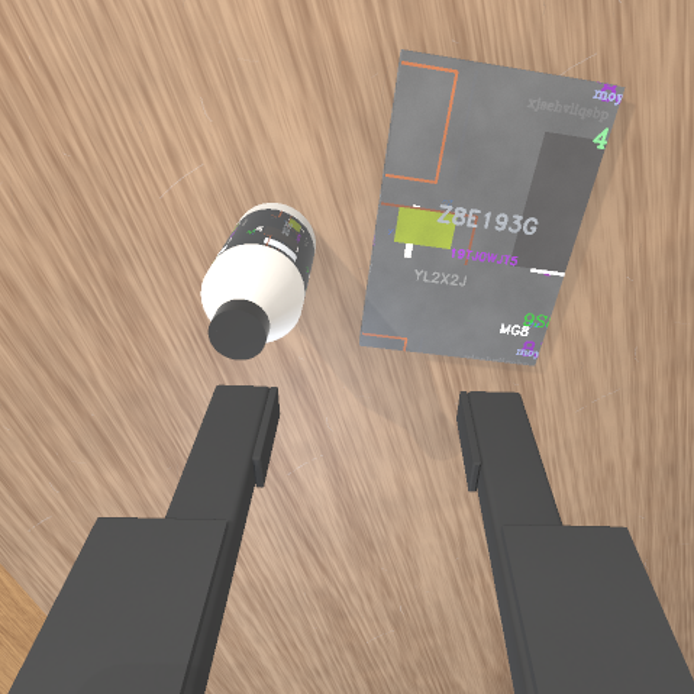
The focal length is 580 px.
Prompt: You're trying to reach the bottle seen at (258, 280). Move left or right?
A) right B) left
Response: B

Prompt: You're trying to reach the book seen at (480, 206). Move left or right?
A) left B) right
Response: B

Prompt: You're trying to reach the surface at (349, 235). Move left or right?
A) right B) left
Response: B

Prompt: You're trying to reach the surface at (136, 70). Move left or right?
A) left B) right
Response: A

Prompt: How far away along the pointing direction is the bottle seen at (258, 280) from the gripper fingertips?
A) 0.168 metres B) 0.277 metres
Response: A

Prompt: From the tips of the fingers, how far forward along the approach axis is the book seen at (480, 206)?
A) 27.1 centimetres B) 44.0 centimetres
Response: A

